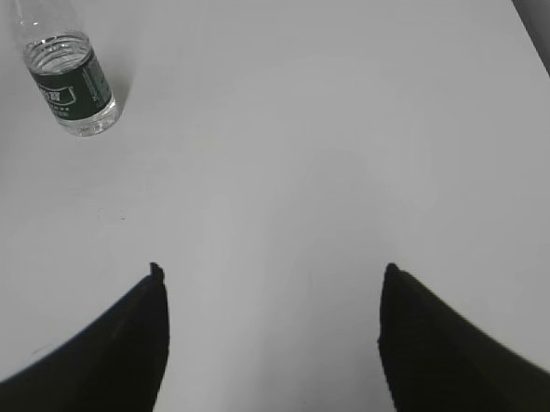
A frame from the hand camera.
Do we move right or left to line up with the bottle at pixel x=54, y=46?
Left.
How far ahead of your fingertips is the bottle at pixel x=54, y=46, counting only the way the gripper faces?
About 30.9cm.
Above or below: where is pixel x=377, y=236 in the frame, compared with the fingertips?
Above.
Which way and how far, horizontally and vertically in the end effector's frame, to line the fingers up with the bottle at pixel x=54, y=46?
17.7cm left, 3.6cm up.
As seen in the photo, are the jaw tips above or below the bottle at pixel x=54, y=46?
Below.
